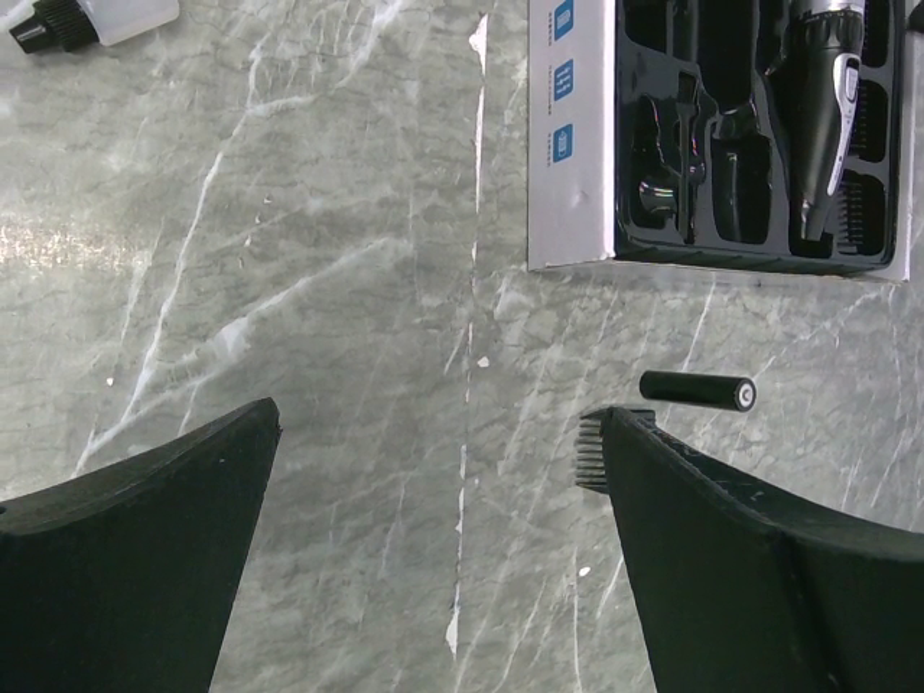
[request] The guard seen at (588, 448) moves left: farther from gripper?
[reply] No
[request] Toward which side of the picture must the cylinder seen at (698, 390) be pushed to come into line with the gripper?
[reply] left
